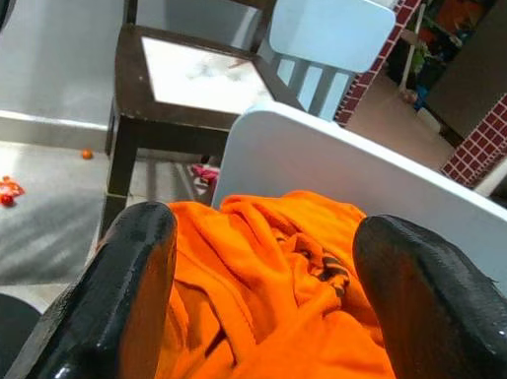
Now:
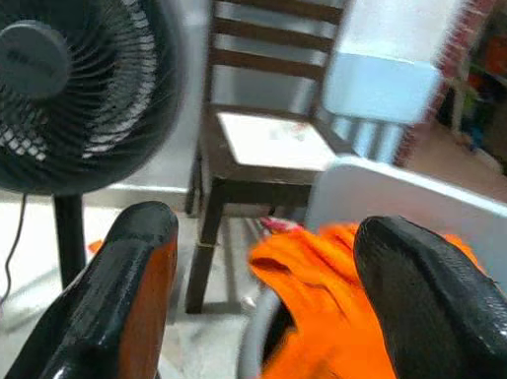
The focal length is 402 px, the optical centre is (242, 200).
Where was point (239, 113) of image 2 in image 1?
[167, 41]
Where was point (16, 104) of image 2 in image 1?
out of view
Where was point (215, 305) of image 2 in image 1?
hidden
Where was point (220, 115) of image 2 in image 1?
[143, 41]
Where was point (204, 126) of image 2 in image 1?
[120, 52]
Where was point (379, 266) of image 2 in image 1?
on the gripper
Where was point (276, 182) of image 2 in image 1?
[200, 127]
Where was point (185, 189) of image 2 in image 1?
[106, 126]
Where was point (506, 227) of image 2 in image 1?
[456, 206]
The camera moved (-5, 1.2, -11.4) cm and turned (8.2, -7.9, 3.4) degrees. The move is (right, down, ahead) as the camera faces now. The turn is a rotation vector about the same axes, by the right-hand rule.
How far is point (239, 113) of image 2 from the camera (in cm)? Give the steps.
In image 1: (167, 41)
Lens distortion: small
Without the rotation = (167, 41) rotated by (-8.2, 7.9, -3.4) degrees = (218, 109)
Disparity in x = 218 - 239 = -21 px
Pixels from centre = 218 - 242 = -24 px
Depth = (focal length * move right - pixels from centre * move ahead) / disparity = (402 * (-5) - (-24) * (-11.4)) / (-21) = (-2010 - 273.6) / (-21) = -2283.6 / (-21) = 108.7 cm
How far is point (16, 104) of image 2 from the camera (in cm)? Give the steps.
In image 1: out of view, so can't triangulate
Depth by eye ~ 36.7 cm
